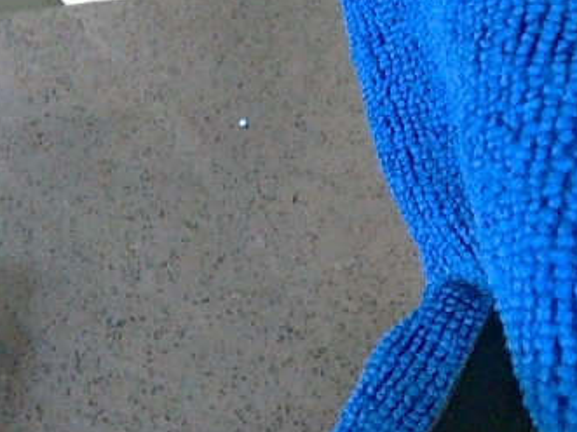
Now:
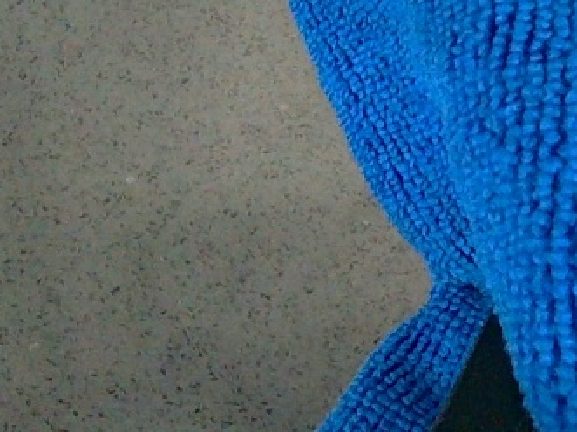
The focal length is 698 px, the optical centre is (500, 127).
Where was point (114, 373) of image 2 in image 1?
hidden
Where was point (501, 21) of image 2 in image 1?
moved
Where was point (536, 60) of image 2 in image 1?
moved
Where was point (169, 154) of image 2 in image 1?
hidden
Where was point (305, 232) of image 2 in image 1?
out of view
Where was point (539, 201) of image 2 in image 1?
moved
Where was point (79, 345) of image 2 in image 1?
hidden
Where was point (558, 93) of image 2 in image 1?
moved
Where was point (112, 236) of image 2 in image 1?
hidden
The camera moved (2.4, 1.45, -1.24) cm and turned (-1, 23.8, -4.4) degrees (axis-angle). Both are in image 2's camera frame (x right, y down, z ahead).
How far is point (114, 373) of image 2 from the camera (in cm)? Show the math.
Same point in image 1: hidden, so can't triangulate
Estimated depth ~ 29.8 cm
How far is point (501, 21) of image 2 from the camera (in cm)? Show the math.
Same point in image 1: it moved, so can't triangulate
Estimated depth ~ 7.9 cm
